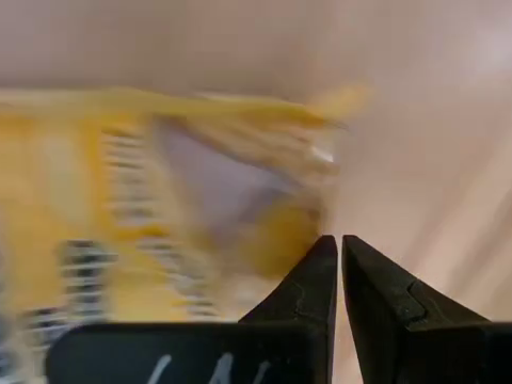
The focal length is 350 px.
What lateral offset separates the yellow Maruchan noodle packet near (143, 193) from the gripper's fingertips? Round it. 6cm left
